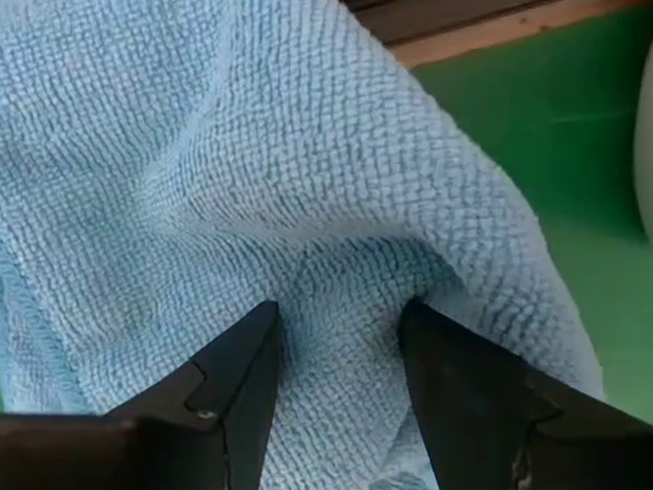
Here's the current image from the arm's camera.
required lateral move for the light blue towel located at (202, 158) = left
